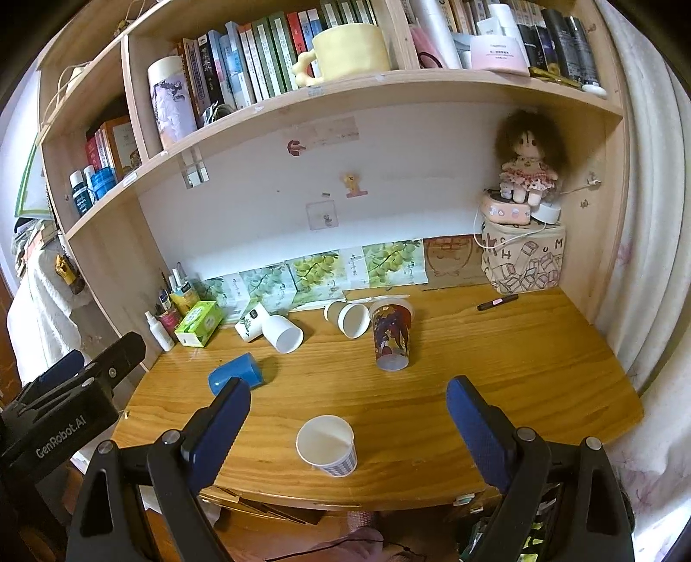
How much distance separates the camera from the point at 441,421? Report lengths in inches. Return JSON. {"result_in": 14.3}
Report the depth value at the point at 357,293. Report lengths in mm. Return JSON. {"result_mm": 689}
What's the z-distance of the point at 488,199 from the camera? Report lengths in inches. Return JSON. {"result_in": 19.9}
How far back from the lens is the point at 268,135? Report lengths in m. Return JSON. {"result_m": 0.506}
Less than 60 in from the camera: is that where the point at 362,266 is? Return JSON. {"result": true}
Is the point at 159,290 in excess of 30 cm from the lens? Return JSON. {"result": true}
